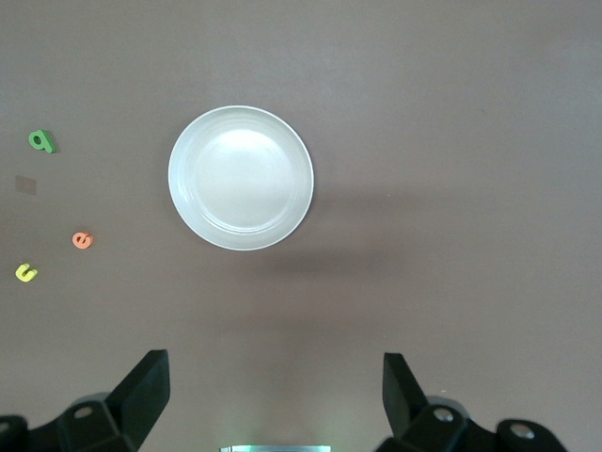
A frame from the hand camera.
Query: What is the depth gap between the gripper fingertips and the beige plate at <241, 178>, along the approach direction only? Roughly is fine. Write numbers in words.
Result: Thirty-six centimetres.
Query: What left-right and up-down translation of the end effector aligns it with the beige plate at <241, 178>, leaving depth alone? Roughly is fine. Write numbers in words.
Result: Left: seven centimetres, then up: nine centimetres.
